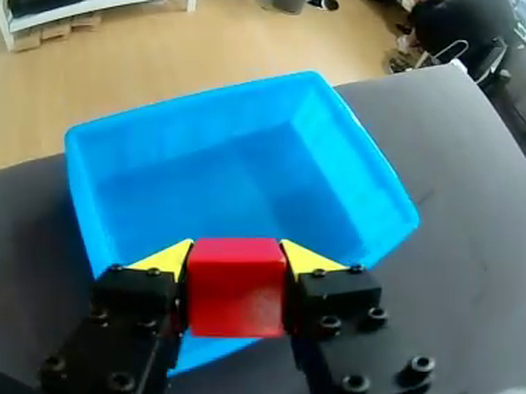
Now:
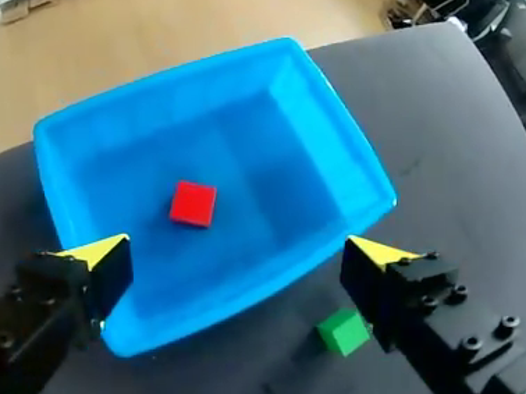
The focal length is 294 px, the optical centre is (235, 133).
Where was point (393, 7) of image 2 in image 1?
[394, 57]
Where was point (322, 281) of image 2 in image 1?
hidden
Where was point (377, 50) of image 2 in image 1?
[388, 89]
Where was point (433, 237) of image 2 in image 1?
[445, 264]
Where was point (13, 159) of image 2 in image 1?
[27, 171]
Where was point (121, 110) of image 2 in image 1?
[152, 126]
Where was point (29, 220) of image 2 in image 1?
[40, 234]
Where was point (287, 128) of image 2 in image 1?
[307, 159]
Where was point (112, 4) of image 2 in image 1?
[122, 44]
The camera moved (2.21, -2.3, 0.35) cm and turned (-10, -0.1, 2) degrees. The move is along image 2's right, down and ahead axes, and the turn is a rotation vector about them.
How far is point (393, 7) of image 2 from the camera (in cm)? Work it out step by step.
Match in image 1: (394, 57)
Lens distortion: too large to triangulate
Depth by eye: about 170.8 cm
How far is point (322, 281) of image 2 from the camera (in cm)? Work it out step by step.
Match in image 1: hidden, so can't triangulate
Depth by eye: about 22.9 cm
